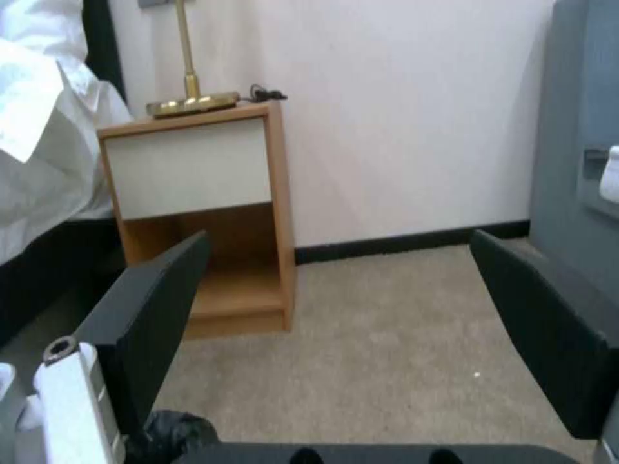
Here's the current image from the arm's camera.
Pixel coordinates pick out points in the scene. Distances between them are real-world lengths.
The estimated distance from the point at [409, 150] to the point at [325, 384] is 0.64 metres.
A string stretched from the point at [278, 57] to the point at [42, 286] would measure 0.73 metres.
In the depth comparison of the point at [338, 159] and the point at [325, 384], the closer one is the point at [325, 384].
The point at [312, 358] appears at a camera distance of 0.74 metres.
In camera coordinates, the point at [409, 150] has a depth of 1.03 metres.
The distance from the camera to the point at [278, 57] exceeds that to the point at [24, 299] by 0.38 metres.
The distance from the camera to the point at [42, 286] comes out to 0.62 metres.
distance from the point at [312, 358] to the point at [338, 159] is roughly 0.51 metres
